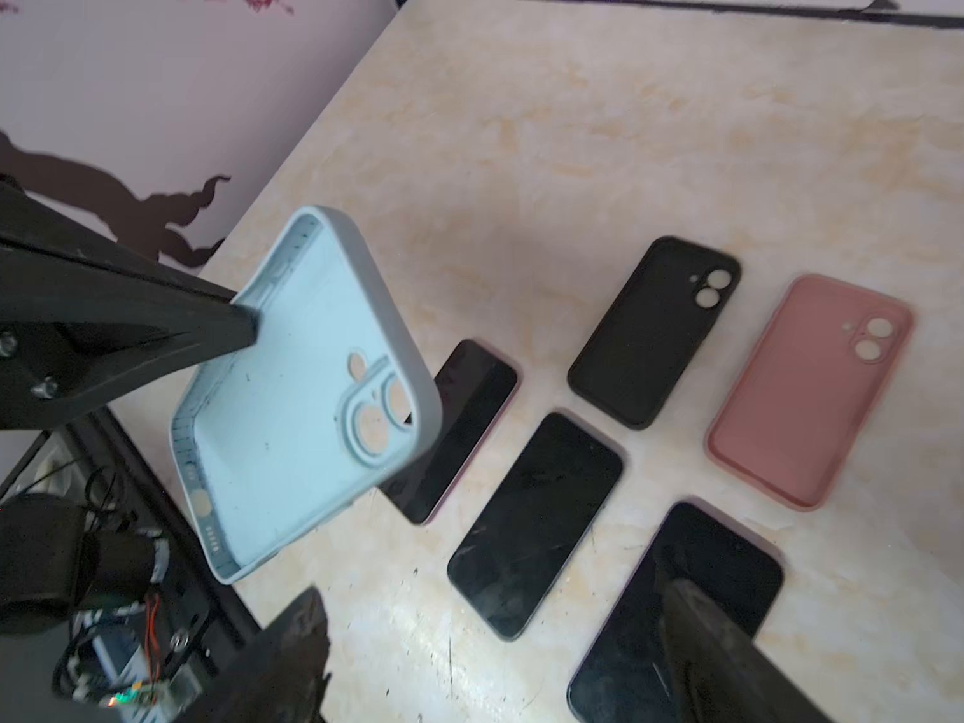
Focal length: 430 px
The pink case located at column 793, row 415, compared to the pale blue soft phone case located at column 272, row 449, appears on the right side in the image.
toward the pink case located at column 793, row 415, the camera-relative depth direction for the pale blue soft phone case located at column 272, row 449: farther
